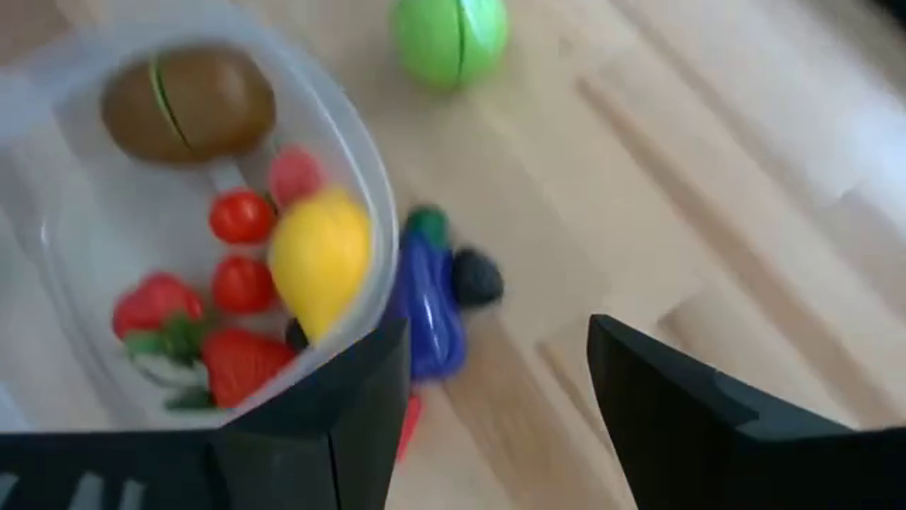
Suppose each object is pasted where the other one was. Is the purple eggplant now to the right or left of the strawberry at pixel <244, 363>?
left
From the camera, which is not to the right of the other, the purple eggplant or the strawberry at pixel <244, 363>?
the strawberry
